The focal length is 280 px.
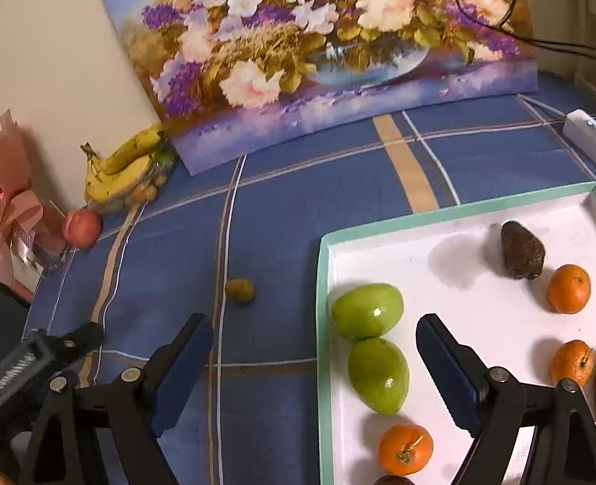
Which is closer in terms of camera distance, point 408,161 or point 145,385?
point 145,385

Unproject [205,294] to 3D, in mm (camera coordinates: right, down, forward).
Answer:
(-97, 54, 278)

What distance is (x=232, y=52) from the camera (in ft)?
0.98

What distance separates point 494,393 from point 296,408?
0.16 metres

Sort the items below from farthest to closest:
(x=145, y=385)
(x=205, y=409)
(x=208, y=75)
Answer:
(x=208, y=75), (x=205, y=409), (x=145, y=385)

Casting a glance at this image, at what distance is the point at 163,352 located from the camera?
8.2 cm

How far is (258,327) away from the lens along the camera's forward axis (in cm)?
23.7

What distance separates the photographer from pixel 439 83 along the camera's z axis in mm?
306

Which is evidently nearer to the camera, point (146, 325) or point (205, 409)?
point (205, 409)

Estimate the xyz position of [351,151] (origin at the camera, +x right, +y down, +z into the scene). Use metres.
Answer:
(0.064, -0.109, 0.320)

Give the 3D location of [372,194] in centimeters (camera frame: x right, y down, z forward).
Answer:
(7.4, -4.8, 26.9)

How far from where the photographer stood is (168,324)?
0.27 metres

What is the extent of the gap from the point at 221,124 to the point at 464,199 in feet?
1.08

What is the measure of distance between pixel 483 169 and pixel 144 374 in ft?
1.03

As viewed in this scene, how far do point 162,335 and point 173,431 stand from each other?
0.345 feet

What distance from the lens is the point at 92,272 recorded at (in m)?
0.39

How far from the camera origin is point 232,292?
0.25m

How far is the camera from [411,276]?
0.696 ft

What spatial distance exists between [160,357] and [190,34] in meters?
0.38

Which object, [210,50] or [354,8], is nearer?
[354,8]

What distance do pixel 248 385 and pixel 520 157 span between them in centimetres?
36.1

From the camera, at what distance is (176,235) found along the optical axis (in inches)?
13.77

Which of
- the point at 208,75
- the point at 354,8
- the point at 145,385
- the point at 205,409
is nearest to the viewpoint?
the point at 145,385
